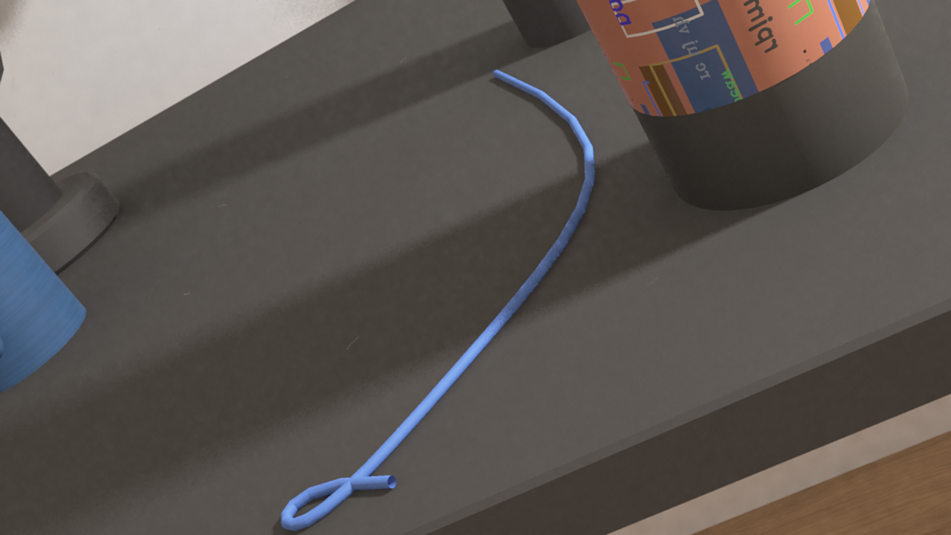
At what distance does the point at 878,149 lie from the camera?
34.9 cm

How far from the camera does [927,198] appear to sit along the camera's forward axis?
1.033 feet

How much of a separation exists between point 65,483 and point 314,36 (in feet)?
1.978

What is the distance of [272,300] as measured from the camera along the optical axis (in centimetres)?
51.6

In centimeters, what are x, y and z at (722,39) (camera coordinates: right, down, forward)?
(7.6, -7.0, 32.7)

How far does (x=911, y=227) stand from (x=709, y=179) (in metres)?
0.074

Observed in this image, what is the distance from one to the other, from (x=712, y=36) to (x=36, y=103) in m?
0.951

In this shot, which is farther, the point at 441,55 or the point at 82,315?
the point at 441,55

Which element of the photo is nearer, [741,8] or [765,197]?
[741,8]

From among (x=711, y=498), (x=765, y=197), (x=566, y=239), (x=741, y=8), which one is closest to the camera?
(x=741, y=8)

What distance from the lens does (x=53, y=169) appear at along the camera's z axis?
114.6cm

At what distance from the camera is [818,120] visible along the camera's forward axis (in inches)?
13.37

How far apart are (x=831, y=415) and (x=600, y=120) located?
226 mm

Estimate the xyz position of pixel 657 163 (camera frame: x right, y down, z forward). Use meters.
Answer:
(0.073, -0.041, 0.423)

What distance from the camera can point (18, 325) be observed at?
610 millimetres

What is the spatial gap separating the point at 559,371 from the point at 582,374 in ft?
0.034

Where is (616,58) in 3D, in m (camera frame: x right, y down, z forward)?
(0.047, -0.070, 0.356)

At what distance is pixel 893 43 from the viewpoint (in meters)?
0.402

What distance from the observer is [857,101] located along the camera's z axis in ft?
1.121

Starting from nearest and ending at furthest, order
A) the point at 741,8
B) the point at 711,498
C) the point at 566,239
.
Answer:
the point at 741,8, the point at 566,239, the point at 711,498

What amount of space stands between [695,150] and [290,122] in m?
0.472

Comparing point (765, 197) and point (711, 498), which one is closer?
point (765, 197)

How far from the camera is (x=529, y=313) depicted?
38.1 cm
